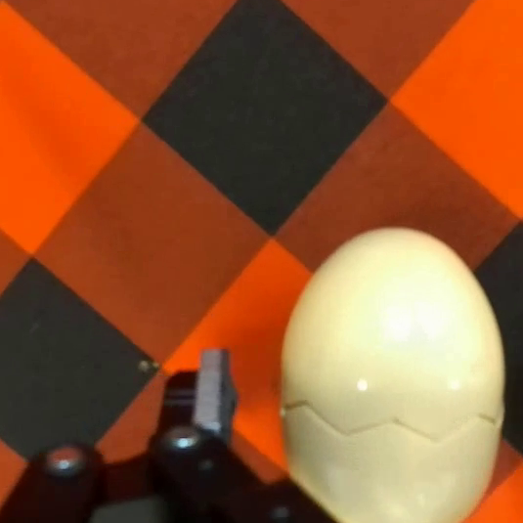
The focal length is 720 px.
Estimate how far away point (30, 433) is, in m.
0.173
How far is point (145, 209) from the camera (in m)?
0.164
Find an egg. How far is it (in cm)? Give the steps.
Pixel: (395, 345)
Edge pixels: (280, 384), (503, 389)
Apparent size = √((503 - 280)² + (389 - 384)²) = 223 px
Physical size ≈ 4.1 cm
Depth = focal length · physical size / apparent size = 720 · 4.1 / 223 = 13.2 cm
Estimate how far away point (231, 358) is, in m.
0.169
